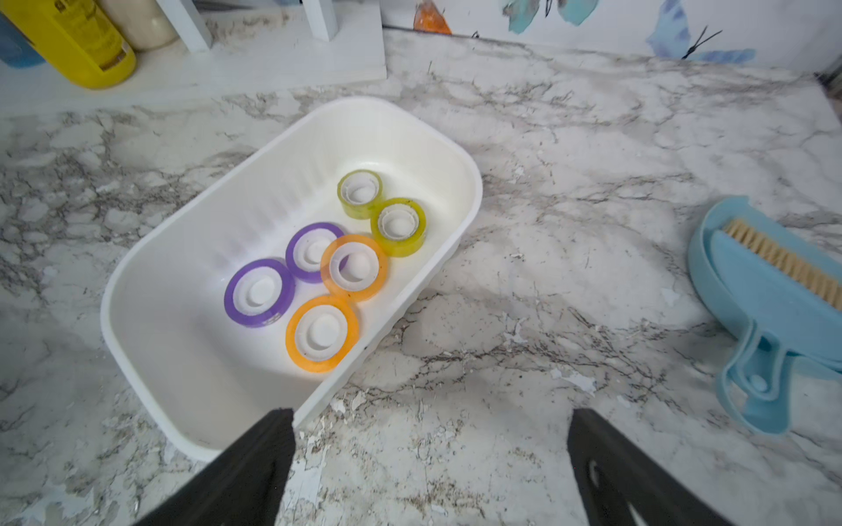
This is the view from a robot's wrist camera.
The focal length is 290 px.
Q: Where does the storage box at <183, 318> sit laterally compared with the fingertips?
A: For the storage box at <183, 318>: 17.7 centimetres left.
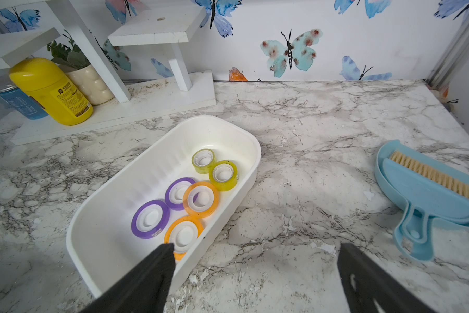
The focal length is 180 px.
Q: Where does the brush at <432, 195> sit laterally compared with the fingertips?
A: For the brush at <432, 195>: 25.1 centimetres right.
